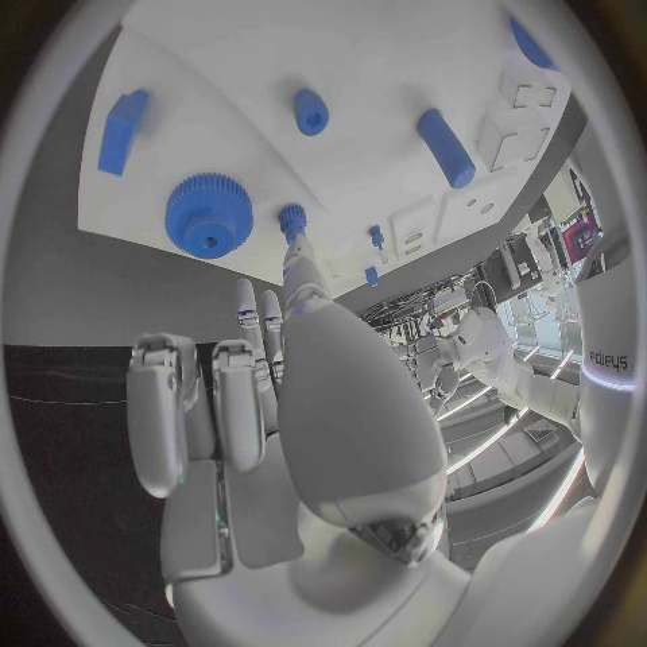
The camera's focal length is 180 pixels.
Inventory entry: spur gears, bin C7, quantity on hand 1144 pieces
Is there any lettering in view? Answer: Yes, on the right side.
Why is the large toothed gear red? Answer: The large toothed gear is actually blue, not red.
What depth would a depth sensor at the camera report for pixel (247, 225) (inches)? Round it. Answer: Pixel (247, 225) sits about 5 inches away.
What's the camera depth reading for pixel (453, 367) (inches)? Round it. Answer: Approximately 12 inches.
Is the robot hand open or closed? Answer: The hand looks partly open, with its fingers extended rather than curled into a fist.
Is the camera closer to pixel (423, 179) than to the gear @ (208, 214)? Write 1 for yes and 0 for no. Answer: 0
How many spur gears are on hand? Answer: The inventory entry lists 1144 pieces on hand.
